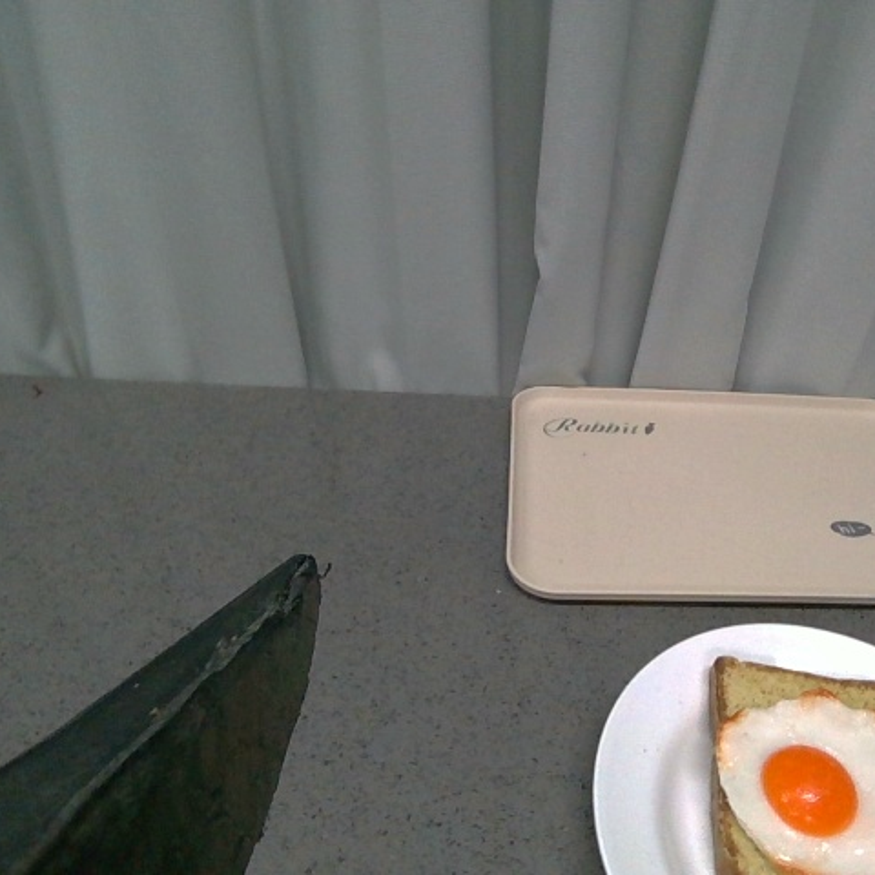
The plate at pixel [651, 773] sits 13.9 in from the camera.
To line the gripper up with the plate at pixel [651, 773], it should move 1.6 in right and 9.7 in down.
